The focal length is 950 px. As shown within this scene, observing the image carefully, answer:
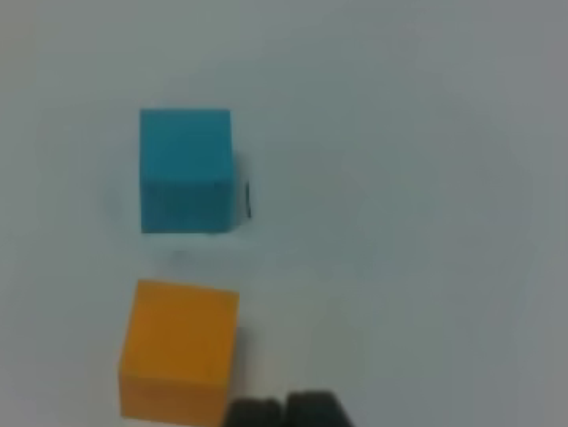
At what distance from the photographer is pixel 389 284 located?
0.428 meters

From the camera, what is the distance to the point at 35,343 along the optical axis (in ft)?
1.289

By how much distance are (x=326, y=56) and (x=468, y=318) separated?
167mm

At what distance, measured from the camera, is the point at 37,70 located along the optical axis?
48.3 centimetres

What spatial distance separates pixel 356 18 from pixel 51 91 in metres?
0.172

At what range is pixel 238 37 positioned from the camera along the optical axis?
51.3 centimetres

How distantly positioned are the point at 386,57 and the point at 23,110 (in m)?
0.192

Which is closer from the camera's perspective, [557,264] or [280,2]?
[557,264]

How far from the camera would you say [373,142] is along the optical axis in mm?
478

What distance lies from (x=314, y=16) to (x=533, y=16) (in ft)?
0.404

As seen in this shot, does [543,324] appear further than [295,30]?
No

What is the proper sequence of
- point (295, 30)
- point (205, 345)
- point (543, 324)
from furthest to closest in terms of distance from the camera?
point (295, 30)
point (543, 324)
point (205, 345)

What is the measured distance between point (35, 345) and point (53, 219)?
6.4 centimetres

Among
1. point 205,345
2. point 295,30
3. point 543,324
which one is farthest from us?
point 295,30

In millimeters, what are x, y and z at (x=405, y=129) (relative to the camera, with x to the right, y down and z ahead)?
(61, -42, 485)

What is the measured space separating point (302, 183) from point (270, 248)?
0.041 metres

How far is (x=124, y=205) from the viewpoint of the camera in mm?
439

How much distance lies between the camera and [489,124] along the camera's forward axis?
0.492m

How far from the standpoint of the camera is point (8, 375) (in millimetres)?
383

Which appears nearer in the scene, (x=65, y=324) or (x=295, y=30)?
(x=65, y=324)

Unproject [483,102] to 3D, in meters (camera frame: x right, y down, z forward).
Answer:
(0.103, -0.057, 0.500)

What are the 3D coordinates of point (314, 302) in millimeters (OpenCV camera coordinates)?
(14, 39, 419)

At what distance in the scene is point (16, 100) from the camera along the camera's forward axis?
47.0 centimetres
